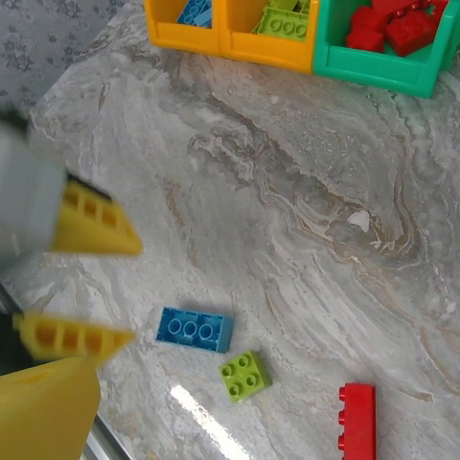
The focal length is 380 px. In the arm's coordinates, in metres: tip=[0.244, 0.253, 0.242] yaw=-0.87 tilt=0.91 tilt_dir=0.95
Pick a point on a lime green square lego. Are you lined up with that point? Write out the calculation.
Lime green square lego: pixel (244, 376)
Spot straight below the gripper: (365, 391)
Error right in the image ≈ -0.096 m
Error up in the image ≈ 0.015 m
Image right, in the arm's axes = (cos(yaw), sin(yaw)) = (cos(-0.87), sin(-0.87)) = (0.645, -0.764)
Image up, in the arm's axes = (-sin(yaw), cos(yaw)) = (0.764, 0.645)
Move = error right × image right + error up × image up = -0.096 × (0.645, -0.764) + 0.015 × (0.764, 0.645) = (-0.050, 0.083) m
New position = tip + move = (0.244, 0.253) + (-0.050, 0.083) = (0.194, 0.336) m
Length of the move = √((-0.050)² + 0.083²) = 0.097 m
Lined up (within 0.02 m)? 0.097 ≥ 0.02, so no
